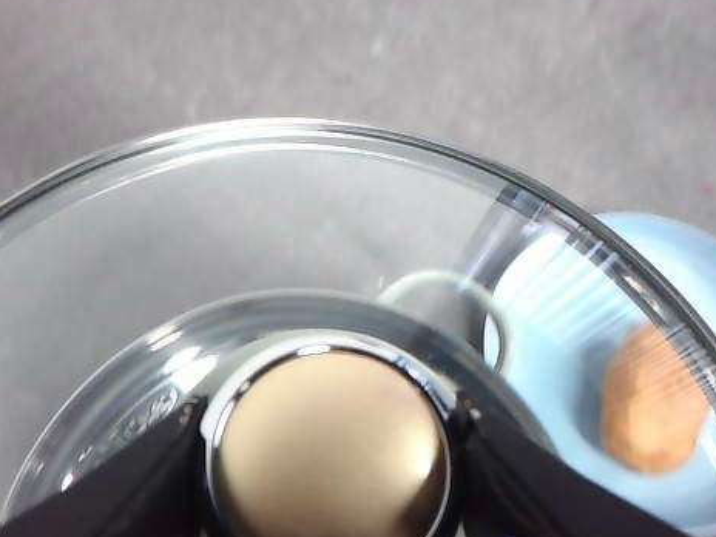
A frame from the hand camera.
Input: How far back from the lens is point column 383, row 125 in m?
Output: 0.537 m.
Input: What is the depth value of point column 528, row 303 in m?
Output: 0.471 m.
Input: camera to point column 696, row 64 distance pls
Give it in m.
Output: 0.573 m.
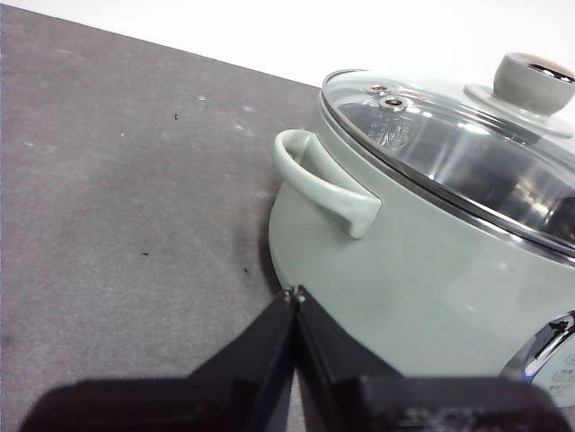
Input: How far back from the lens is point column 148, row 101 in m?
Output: 0.498 m.
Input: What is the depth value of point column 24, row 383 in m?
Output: 0.200 m.
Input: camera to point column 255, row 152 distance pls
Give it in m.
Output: 0.475 m.
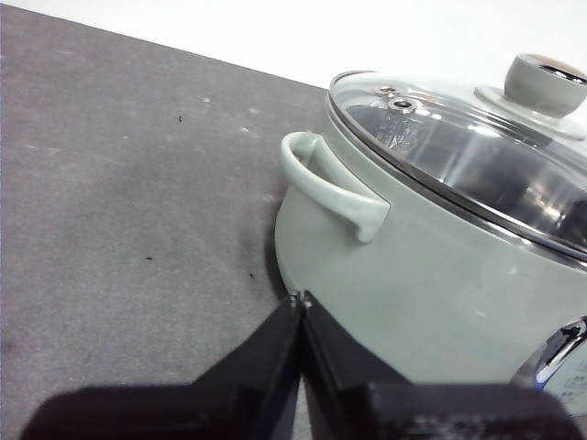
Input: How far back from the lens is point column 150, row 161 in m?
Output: 0.394 m.
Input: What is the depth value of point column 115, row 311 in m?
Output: 0.252 m.
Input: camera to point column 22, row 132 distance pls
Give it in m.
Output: 0.372 m.
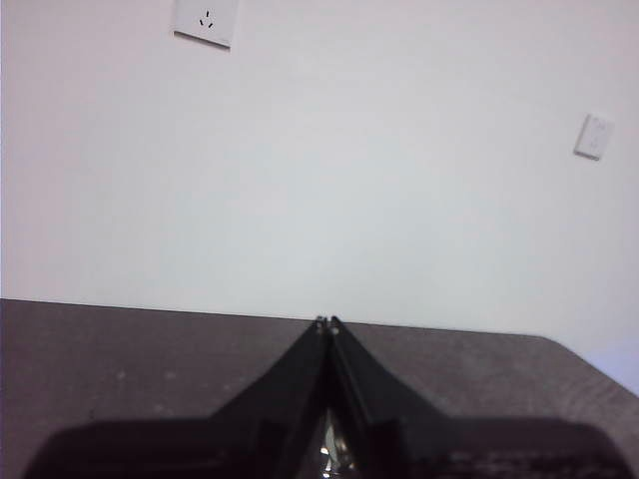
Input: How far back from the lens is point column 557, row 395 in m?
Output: 0.896 m.
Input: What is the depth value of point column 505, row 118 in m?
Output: 0.951 m.
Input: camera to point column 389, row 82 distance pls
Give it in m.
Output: 0.846 m.
